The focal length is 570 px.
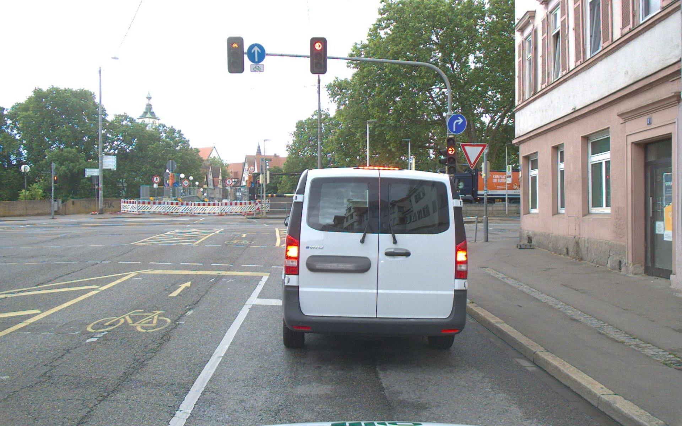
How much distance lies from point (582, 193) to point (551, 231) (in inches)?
97.5

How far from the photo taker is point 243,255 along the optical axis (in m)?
15.3

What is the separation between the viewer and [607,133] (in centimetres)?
1313

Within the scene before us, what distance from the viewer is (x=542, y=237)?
17.2m

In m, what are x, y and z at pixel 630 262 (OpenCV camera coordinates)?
(5.73, 1.01, 11.58)

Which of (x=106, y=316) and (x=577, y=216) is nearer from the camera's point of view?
(x=106, y=316)

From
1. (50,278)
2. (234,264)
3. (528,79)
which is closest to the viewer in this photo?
(50,278)

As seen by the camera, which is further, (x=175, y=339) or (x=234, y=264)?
(x=234, y=264)

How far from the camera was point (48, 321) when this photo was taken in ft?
24.3

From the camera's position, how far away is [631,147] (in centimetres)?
1151

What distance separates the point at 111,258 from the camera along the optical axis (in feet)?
45.7

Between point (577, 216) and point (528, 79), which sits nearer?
point (577, 216)

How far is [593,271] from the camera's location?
12.1m

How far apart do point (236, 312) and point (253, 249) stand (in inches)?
354

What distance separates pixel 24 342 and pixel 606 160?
12043 millimetres

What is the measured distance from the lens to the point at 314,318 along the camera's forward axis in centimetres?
536

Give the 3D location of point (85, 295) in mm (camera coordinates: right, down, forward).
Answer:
(-4096, 1292, 8996)

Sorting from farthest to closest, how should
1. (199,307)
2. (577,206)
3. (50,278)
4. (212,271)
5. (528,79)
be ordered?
(528,79)
(577,206)
(212,271)
(50,278)
(199,307)

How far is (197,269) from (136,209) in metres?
35.4

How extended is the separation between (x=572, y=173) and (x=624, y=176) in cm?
297

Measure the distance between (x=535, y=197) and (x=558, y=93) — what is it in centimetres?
427

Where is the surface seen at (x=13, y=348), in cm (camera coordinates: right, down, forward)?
(-352, 139, 605)

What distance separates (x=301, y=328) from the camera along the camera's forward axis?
5421 mm
